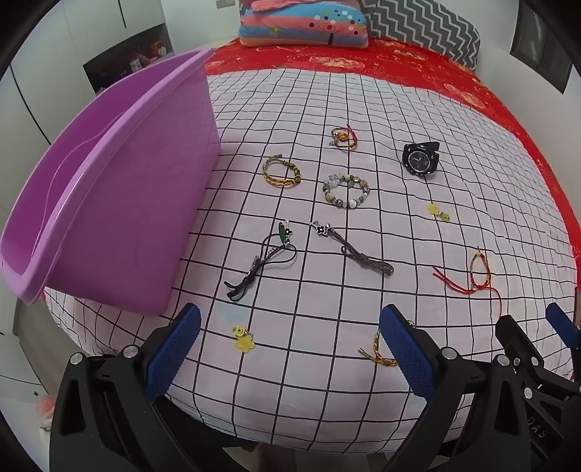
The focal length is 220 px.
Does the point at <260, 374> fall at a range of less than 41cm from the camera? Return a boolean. True
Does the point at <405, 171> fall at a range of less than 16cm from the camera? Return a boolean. False
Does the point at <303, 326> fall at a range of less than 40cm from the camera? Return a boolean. True
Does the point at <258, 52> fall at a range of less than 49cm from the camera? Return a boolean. False
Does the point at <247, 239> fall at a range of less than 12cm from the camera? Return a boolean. False
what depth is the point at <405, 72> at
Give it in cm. 61
